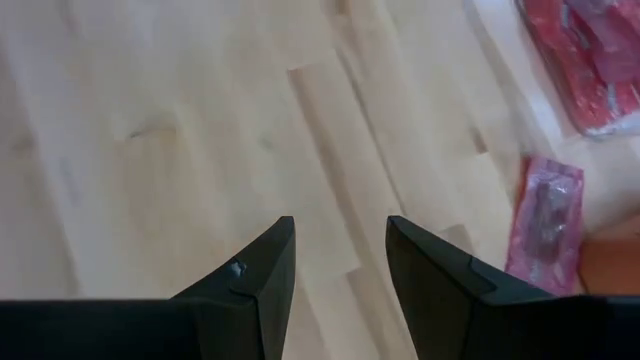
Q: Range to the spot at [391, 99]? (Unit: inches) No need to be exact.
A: 10 inches.
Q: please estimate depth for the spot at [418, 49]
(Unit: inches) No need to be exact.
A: 10 inches.
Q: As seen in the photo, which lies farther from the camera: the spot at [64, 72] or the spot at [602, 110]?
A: The spot at [602, 110].
